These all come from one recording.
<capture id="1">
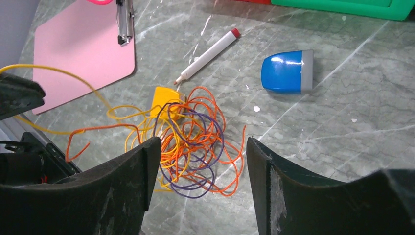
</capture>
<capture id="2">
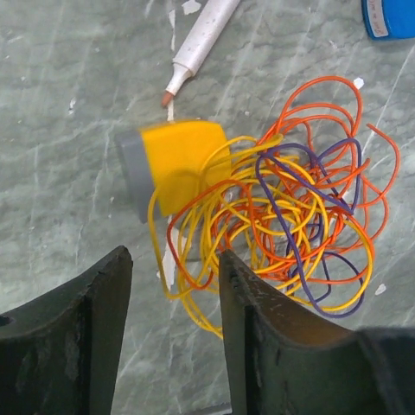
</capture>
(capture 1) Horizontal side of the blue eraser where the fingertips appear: left
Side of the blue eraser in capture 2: right.
